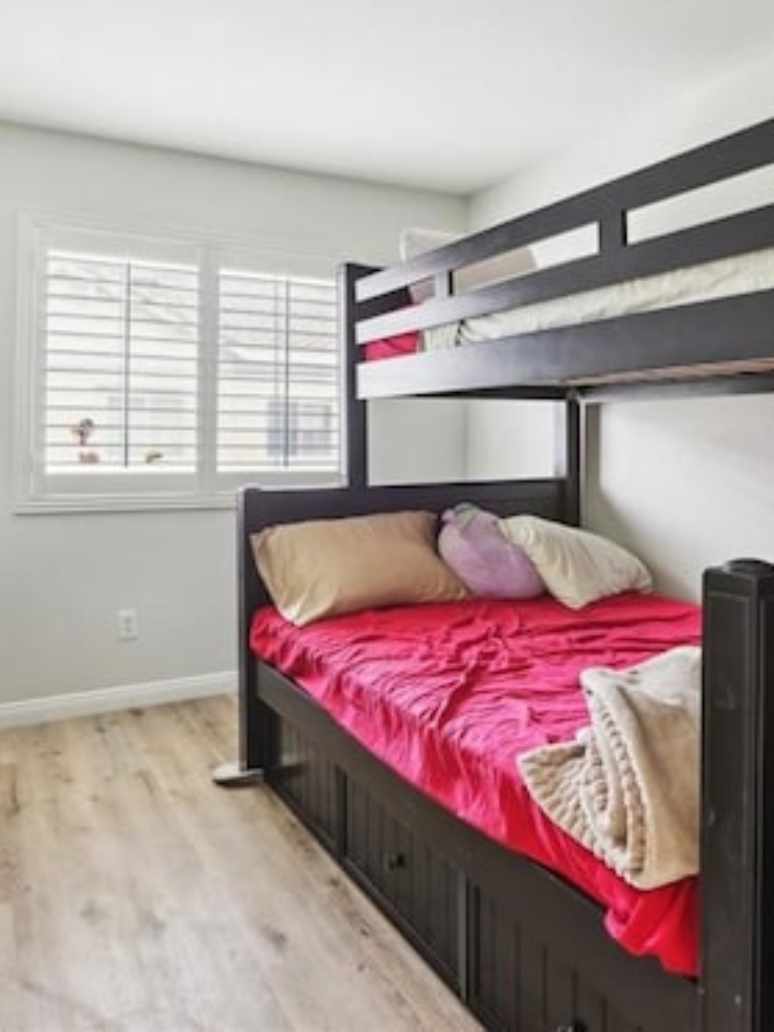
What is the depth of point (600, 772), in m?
1.237
